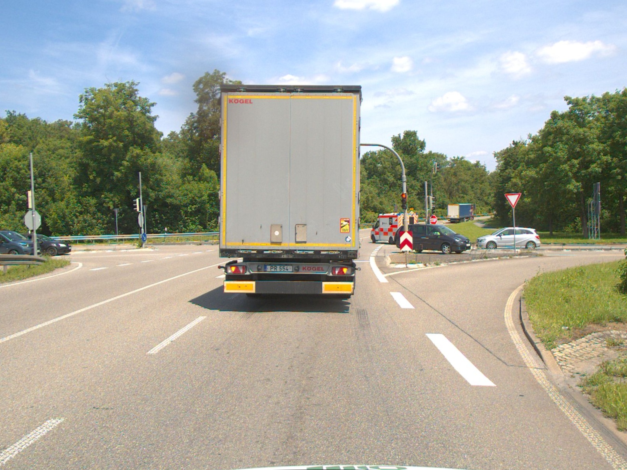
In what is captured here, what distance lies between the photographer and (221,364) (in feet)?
23.8

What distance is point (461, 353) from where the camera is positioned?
7.92 meters

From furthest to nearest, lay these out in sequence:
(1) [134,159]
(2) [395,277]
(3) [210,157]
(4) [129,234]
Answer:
(3) [210,157]
(4) [129,234]
(1) [134,159]
(2) [395,277]

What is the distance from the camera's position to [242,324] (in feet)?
33.5

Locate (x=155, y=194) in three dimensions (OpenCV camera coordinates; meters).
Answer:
(-15.45, -3.76, 62.05)

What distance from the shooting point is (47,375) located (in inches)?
263

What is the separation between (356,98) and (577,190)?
2020 inches

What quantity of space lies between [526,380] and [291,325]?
172 inches

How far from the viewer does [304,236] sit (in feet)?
38.7

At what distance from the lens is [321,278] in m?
12.5

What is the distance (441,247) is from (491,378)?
31658 mm

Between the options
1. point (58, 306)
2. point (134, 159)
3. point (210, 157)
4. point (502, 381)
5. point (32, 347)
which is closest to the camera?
point (502, 381)

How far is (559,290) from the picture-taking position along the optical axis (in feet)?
43.2

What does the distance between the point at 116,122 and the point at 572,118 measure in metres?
41.5

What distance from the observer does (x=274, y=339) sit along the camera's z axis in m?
8.66

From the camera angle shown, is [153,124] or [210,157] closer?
[153,124]

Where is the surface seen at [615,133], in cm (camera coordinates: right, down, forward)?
(2564, -825, 5336)

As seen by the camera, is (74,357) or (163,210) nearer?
(74,357)

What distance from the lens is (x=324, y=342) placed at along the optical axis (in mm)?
8493

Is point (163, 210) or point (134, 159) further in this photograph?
point (163, 210)

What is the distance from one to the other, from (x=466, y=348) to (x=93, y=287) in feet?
36.9

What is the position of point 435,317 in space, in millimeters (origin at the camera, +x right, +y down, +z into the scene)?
(2127, 1376, 11028)

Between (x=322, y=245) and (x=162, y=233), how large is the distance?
54773 millimetres
